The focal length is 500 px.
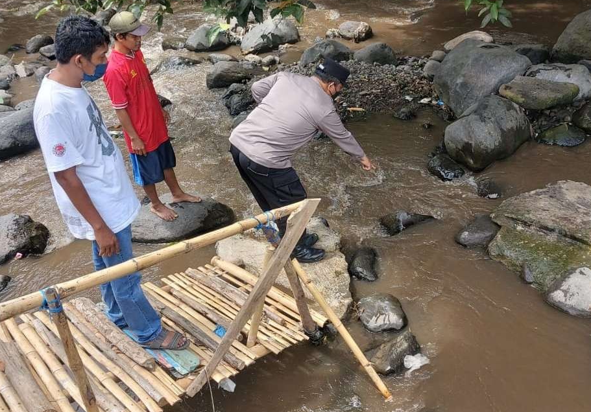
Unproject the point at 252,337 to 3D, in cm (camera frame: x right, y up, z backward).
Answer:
(-29, -89, -340)

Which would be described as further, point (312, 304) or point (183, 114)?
point (183, 114)

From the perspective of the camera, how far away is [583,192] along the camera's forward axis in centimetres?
503

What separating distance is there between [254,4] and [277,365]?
3021 millimetres

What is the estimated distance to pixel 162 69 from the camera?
33.7 feet

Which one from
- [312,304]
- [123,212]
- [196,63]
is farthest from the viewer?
[196,63]

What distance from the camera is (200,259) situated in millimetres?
5062

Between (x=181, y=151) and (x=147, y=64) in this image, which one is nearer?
(x=181, y=151)

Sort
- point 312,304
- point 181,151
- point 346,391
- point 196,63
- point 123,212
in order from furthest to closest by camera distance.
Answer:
point 196,63, point 181,151, point 312,304, point 346,391, point 123,212

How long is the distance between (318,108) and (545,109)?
4.02 meters

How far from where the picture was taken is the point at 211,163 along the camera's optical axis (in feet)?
22.3

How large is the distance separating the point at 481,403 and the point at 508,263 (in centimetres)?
157

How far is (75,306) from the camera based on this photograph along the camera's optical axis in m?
3.65

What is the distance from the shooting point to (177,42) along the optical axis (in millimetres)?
11768

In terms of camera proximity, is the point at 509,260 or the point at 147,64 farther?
the point at 147,64

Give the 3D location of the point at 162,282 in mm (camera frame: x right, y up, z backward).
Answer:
(-1230, -711, -4668)

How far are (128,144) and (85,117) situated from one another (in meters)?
2.11

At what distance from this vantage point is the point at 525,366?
11.8ft

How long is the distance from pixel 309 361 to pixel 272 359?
291 mm

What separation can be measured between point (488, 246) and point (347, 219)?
4.81 ft

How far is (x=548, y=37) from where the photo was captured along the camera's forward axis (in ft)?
31.9

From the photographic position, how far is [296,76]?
13.1 feet

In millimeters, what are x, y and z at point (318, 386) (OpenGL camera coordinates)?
(161, -1284, -3579)
